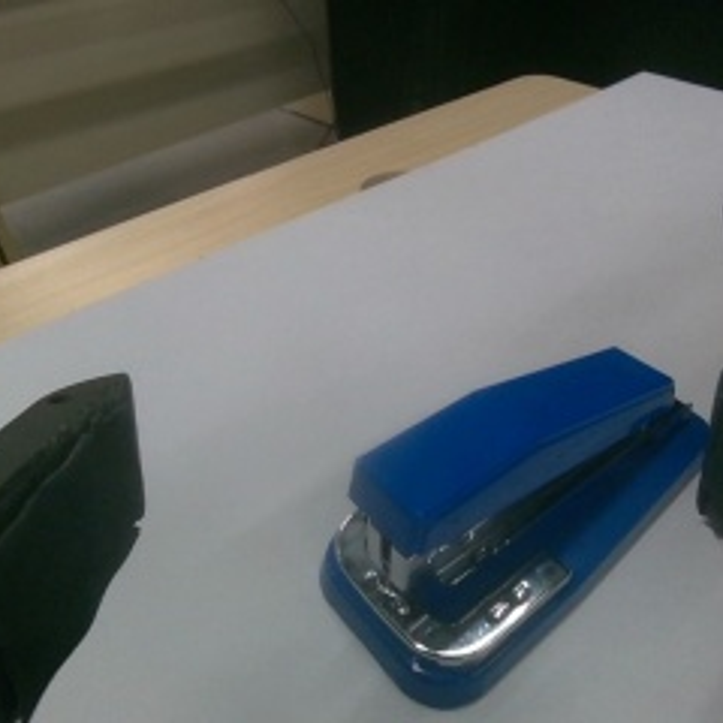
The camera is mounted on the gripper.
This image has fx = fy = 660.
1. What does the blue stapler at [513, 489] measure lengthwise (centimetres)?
11.6 centimeters
